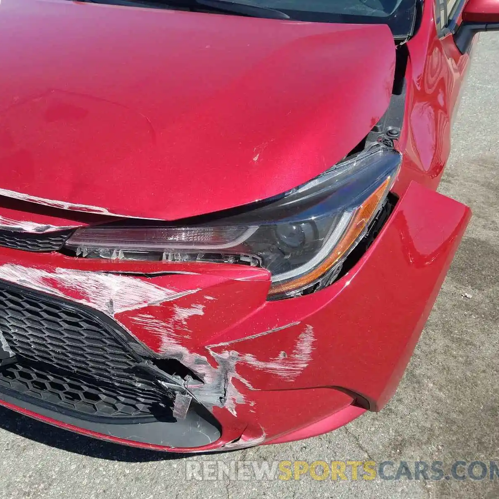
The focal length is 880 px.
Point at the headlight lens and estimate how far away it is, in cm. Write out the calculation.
Position in the image: (268, 227)
Endpoints: (66, 245), (380, 206)
Span in the image = √((380 - 66)² + (245 - 206)²) = 316 px
True span ≈ 57.6 cm
Distance = focal length × true span / span in the image = 880 × 57.6 / 316 = 160.4 cm
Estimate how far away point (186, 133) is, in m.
1.68
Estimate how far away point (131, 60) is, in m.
1.90
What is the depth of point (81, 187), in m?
1.60
